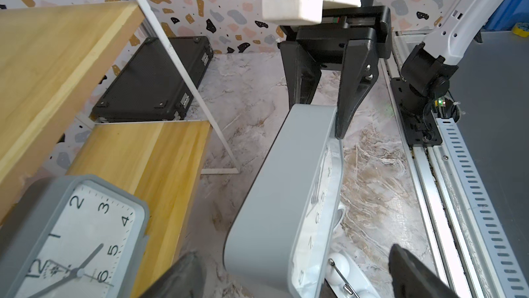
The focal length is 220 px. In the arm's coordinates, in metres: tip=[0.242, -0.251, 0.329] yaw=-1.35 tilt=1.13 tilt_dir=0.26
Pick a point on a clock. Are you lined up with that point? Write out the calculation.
Clock: pixel (64, 252)
Spot straight below the gripper: (311, 289)
Gap right in the picture ~ -0.197 m
Gap up in the picture ~ 0.022 m
Picture right, in the arm's axes = (cos(yaw), sin(yaw)) = (cos(-1.35), sin(-1.35)) = (0.219, -0.976)
Picture up, in the arm's axes = (-sin(yaw), cos(yaw)) = (0.976, 0.219)
Move = gap right * picture right + gap up * picture up = -0.197 * (0.219, -0.976) + 0.022 * (0.976, 0.219) = (-0.022, 0.197) m
Goal = tip + move = (0.242, -0.251) + (-0.022, 0.197) = (0.220, -0.054) m
Length of the move = sqrt((-0.022)**2 + 0.197**2) = 0.198 m
Lined up (within 0.02 m)? 0.198 >= 0.02, so no
